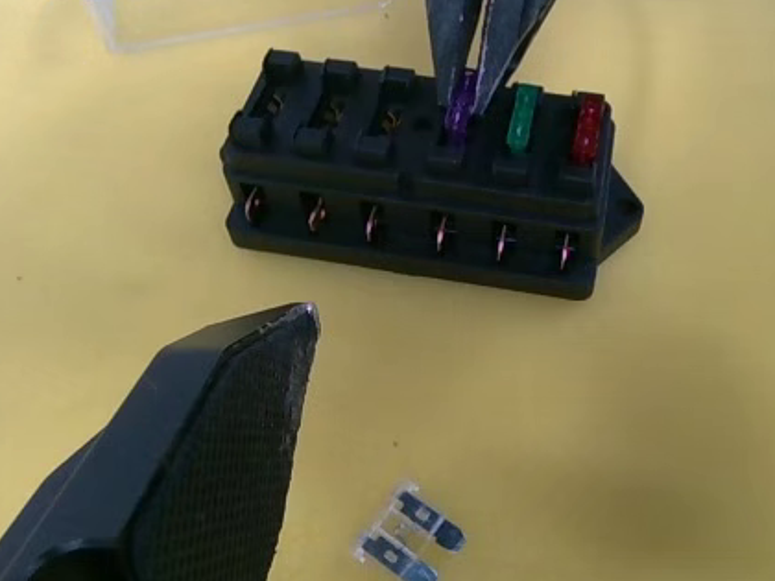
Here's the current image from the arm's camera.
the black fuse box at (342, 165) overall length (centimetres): 10.6
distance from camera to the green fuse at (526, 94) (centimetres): 17.3
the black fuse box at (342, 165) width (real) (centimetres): 4.1
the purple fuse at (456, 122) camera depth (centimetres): 17.2
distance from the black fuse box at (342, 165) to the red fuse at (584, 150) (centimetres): 5.7
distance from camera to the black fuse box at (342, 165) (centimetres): 17.2
